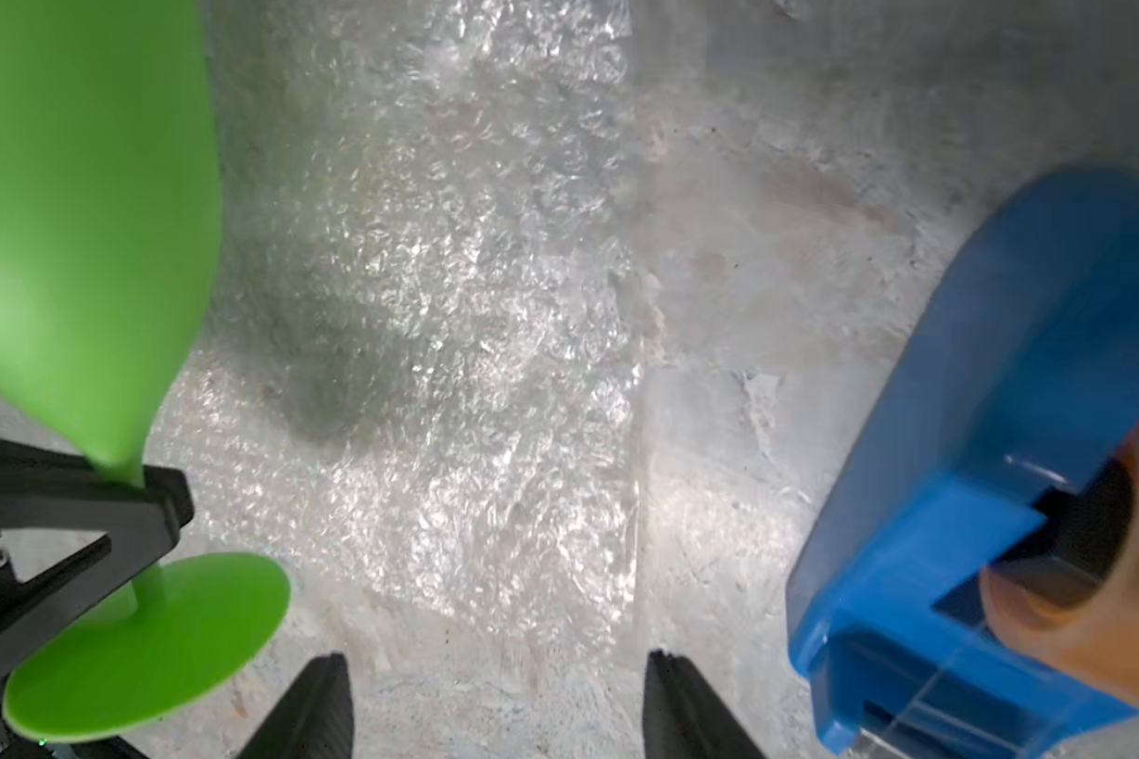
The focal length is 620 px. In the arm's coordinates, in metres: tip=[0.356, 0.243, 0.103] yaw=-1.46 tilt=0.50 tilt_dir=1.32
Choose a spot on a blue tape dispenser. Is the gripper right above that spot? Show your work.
Blue tape dispenser: at (1021, 461)
Going straight down, the gripper lands at: (641, 432)
Offset right in the image ≈ 0.069 m
Offset up in the image ≈ 0.032 m, ignoring height (the point only appears below the landing spot because of the viewpoint)
Image right, in the arm's axes = (cos(yaw), sin(yaw)) = (cos(-1.46), sin(-1.46)) = (0.111, -0.994)
Image up, in the arm's axes = (-sin(yaw), cos(yaw)) = (0.994, 0.111)
Move = offset right * image right + offset up * image up = 0.069 * (0.111, -0.994) + 0.032 * (0.994, 0.111) = (0.039, -0.065) m
Target = tip + move = (0.356, 0.243) + (0.039, -0.065) = (0.395, 0.178) m
Length of the move = sqrt(0.039^2 + (-0.065)^2) = 0.076 m
Lined up (within 0.02 m)? 0.076 >= 0.02, so no
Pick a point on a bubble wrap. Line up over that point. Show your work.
Bubble wrap: at (473, 250)
Going straight down, the gripper lands at: (641, 432)
Offset right in the image ≈ -0.054 m
Offset up in the image ≈ 0.046 m
Image right, in the arm's axes = (cos(yaw), sin(yaw)) = (cos(-1.46), sin(-1.46)) = (0.111, -0.994)
Image up, in the arm's axes = (-sin(yaw), cos(yaw)) = (0.994, 0.111)
Move = offset right * image right + offset up * image up = -0.054 * (0.111, -0.994) + 0.046 * (0.994, 0.111) = (0.040, 0.059) m
Target = tip + move = (0.356, 0.243) + (0.040, 0.059) = (0.396, 0.302) m
Length of the move = sqrt(0.040^2 + 0.059^2) = 0.071 m
Lined up to begin with (within 0.02 m)? 0.071 >= 0.02, so no
